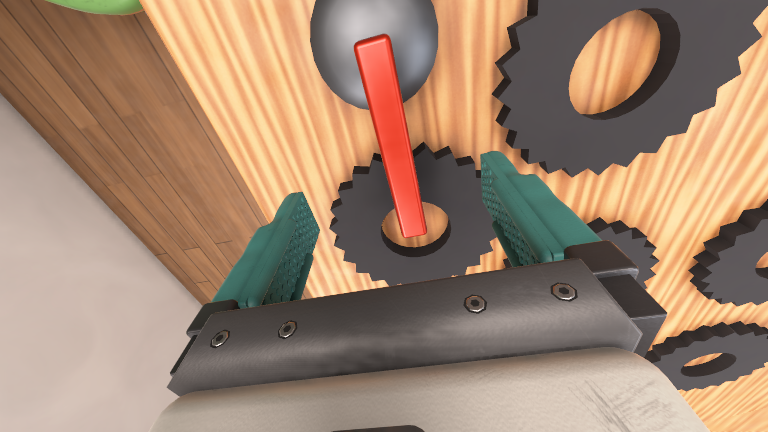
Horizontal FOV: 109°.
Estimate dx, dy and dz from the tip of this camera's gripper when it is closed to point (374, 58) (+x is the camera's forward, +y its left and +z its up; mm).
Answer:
(20, 11, 87)

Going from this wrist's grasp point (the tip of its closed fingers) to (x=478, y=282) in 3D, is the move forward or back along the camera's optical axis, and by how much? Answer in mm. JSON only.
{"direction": "back", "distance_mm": 90}

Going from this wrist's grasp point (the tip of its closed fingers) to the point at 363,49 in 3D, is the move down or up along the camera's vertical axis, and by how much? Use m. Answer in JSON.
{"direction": "up", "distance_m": 0.091}

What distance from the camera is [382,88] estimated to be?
0.599ft

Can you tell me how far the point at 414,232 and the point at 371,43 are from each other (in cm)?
15.0

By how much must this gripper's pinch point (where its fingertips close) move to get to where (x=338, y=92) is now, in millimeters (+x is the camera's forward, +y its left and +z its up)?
(57, 40, 82)

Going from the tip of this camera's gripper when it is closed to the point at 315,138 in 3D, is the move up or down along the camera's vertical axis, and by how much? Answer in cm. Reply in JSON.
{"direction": "up", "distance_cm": 6.2}

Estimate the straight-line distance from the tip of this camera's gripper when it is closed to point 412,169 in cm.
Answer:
7.0

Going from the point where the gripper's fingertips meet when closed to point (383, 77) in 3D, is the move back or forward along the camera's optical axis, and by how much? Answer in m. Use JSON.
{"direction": "forward", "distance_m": 0.026}

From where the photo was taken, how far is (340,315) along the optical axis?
0.065 metres

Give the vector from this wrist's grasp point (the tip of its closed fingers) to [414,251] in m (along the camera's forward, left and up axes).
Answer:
(0.180, -0.032, -0.054)

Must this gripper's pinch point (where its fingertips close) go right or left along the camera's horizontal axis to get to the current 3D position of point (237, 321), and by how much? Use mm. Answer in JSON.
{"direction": "left", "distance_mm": 42}

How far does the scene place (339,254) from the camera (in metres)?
0.348

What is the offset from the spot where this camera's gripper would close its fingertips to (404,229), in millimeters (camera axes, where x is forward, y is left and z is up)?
(96, -14, -24)

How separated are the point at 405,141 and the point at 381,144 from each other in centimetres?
1.8

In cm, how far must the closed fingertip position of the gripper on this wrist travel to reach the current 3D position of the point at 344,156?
13.7

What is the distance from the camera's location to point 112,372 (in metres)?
1.110

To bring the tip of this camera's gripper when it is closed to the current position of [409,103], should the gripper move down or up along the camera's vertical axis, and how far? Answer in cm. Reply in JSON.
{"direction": "up", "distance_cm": 8.8}

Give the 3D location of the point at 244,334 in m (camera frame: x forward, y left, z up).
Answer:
(0.067, 0.034, -0.029)

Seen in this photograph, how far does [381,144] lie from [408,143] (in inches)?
0.79
